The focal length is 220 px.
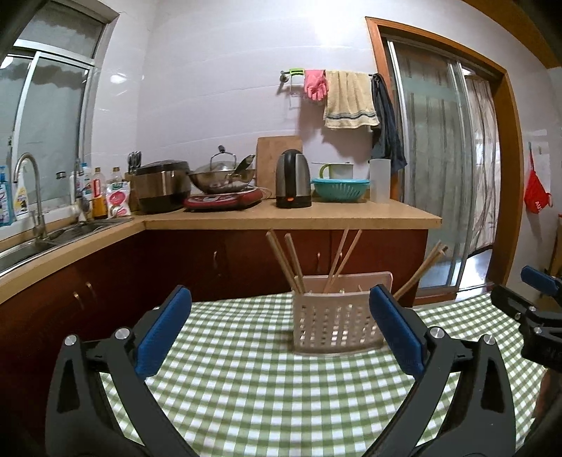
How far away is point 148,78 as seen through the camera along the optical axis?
3.750ft

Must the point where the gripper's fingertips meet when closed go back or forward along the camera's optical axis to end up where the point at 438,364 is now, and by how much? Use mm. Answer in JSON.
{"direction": "back", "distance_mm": 82}

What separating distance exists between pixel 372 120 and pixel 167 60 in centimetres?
151.3

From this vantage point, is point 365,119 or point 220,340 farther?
point 365,119

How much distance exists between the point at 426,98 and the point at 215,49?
160.6 centimetres

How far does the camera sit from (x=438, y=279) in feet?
4.745

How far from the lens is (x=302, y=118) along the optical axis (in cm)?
112.8

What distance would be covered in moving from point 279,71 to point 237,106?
341 mm

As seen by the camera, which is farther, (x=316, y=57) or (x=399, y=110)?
(x=399, y=110)

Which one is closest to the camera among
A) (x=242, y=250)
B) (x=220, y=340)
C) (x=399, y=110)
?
(x=220, y=340)

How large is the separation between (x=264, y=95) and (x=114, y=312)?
1.313m

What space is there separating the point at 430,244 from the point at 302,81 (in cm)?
151.3

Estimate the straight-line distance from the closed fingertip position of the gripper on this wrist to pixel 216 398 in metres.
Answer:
0.289

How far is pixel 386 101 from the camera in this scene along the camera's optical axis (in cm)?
95.0

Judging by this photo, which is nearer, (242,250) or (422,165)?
(242,250)

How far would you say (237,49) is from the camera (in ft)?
3.437

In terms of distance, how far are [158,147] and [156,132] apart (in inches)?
4.72

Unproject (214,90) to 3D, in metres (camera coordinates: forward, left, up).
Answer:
(1.134, 0.421, 0.870)

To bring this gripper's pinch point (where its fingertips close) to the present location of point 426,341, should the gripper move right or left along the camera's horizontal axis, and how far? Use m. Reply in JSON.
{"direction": "right", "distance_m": 0.058}

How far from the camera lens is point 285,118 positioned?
113.9cm

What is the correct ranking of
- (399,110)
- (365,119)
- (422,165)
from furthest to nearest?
(422,165), (399,110), (365,119)

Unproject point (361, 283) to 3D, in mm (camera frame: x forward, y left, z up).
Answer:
(375, -151, -106)

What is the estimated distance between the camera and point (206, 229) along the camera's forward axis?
718 millimetres

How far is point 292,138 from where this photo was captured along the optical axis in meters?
1.141

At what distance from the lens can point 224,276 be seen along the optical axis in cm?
77.1

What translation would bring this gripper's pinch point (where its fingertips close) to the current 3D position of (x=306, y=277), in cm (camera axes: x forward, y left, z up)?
(24.8, -4.7, -5.6)

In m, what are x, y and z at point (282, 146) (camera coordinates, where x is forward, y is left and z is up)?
(1.149, -0.009, 0.450)
